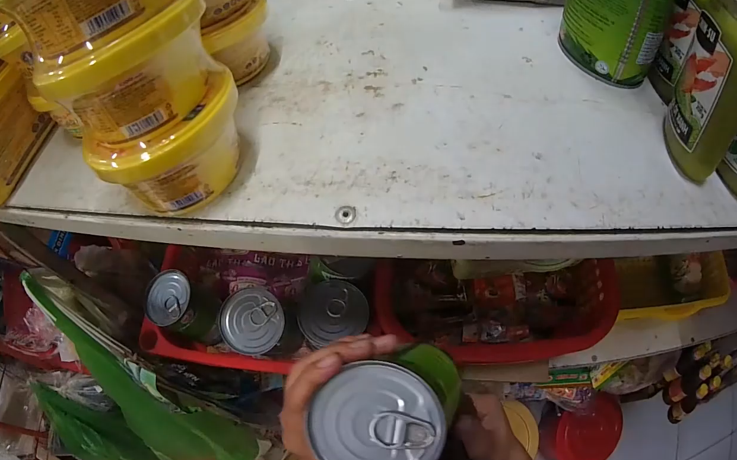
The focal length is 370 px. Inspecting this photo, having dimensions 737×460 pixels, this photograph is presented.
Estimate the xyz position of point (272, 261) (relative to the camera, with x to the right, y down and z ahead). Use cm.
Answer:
(-13.9, 4.7, 52.4)

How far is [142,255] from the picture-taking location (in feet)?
1.437

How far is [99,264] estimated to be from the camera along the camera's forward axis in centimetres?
38.6

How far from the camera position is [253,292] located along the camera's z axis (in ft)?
1.250

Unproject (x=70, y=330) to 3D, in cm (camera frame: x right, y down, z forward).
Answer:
(-34.4, 13.1, 31.7)

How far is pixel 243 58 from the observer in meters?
0.190

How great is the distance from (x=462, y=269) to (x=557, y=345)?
0.153 meters

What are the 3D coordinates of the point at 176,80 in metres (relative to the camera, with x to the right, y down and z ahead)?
(-0.069, -0.054, 0.112)

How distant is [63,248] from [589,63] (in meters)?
0.704

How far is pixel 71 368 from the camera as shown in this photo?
1.780ft

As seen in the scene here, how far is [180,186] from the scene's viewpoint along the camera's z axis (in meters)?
0.135

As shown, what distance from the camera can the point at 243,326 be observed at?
0.368 meters

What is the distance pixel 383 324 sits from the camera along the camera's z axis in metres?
0.378

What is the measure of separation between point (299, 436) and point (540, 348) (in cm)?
31.7

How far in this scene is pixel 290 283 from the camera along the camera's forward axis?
0.486 m

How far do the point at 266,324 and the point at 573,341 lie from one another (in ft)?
1.152
